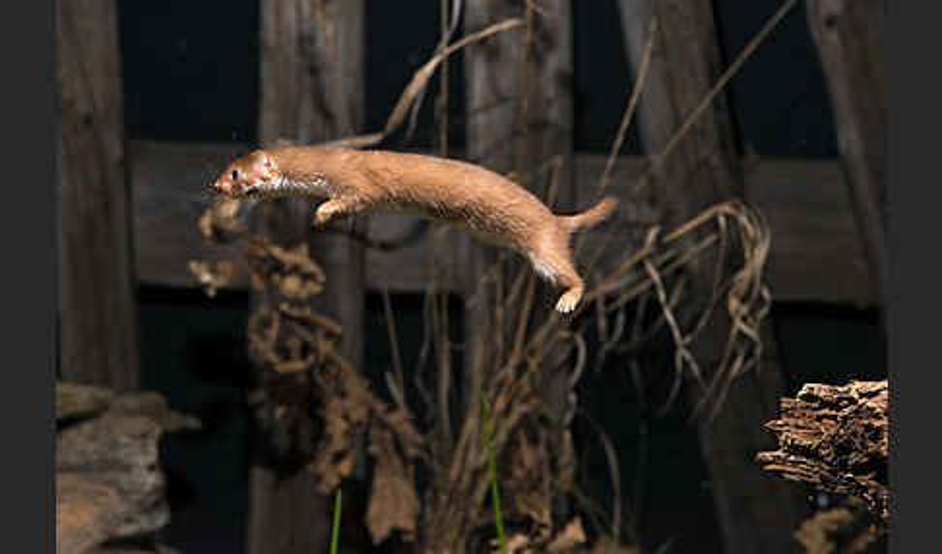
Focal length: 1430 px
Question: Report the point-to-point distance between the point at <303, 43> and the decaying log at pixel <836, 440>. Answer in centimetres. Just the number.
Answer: 63.7

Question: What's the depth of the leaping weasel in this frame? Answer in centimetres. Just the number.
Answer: 75.0

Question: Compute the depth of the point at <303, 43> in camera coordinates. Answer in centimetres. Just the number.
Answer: 127.0

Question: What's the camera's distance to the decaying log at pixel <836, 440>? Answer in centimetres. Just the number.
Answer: 84.9

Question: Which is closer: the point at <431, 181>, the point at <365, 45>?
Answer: point at <431, 181>

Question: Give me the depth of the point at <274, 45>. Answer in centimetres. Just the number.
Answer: 127.1

